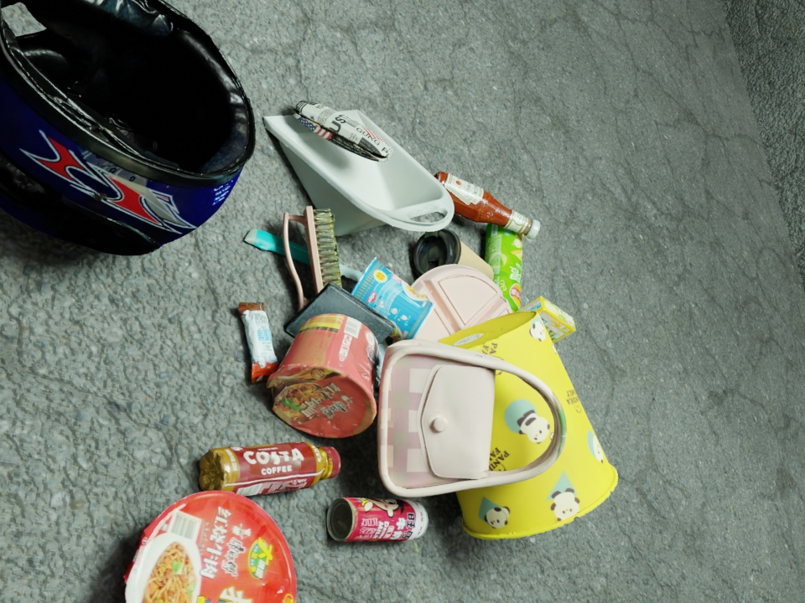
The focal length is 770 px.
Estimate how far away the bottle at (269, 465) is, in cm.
90.9
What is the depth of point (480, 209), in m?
1.315
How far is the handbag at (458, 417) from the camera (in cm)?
95.9
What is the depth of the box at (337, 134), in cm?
115.5
